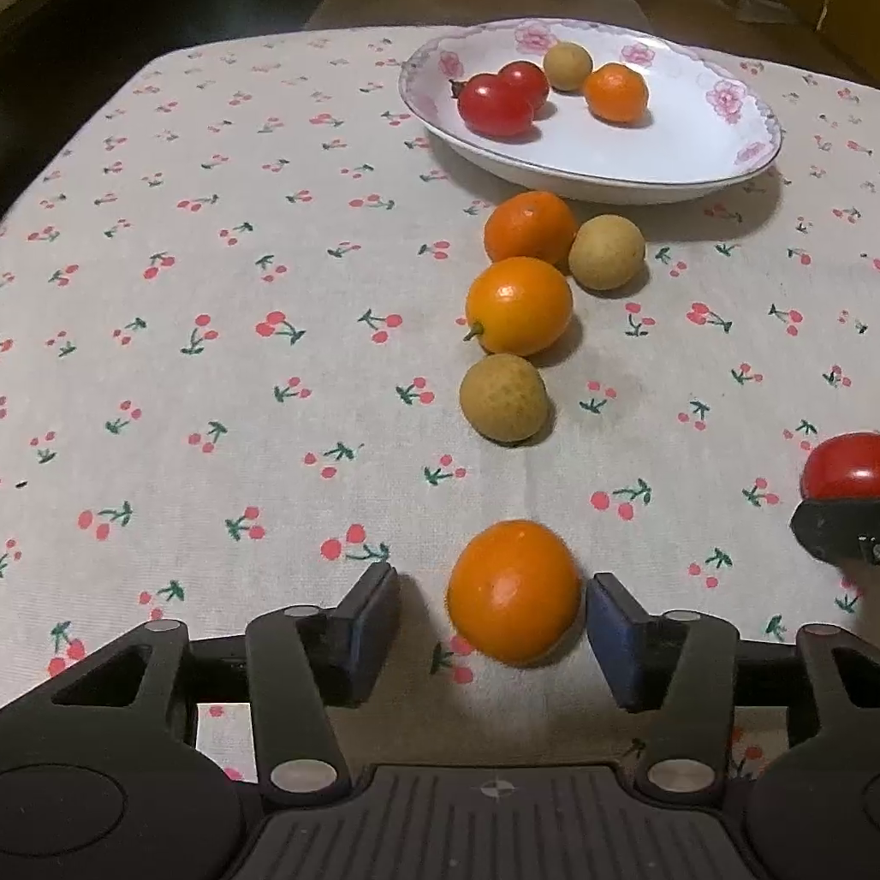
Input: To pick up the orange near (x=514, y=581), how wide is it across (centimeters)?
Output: 3.0 centimeters wide.
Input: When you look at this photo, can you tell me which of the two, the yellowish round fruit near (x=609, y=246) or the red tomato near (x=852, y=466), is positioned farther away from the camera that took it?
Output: That would be the yellowish round fruit.
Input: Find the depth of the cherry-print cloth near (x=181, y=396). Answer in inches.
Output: Around 7.9 inches.
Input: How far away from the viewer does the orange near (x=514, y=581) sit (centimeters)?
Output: Depth: 14.1 centimeters.
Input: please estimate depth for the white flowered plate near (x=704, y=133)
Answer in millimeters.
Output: It's roughly 301 millimeters from the lens.
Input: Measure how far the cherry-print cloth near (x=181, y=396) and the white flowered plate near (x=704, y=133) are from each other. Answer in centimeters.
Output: I'd say 28.2 centimeters.
